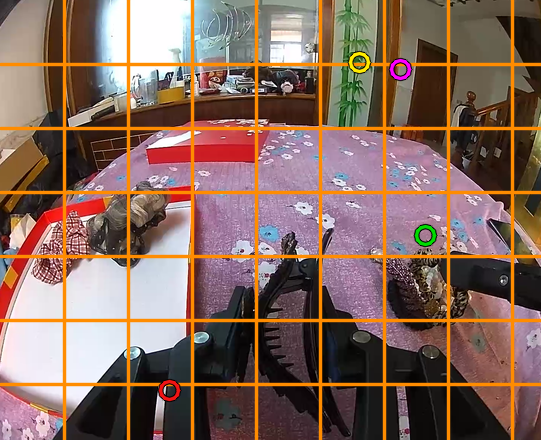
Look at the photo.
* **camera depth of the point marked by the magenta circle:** 3114 mm
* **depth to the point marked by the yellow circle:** 754 mm
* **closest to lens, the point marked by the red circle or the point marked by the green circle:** The point marked by the red circle
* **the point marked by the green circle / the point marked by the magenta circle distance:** 4540 mm
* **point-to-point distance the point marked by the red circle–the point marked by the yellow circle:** 1072 mm
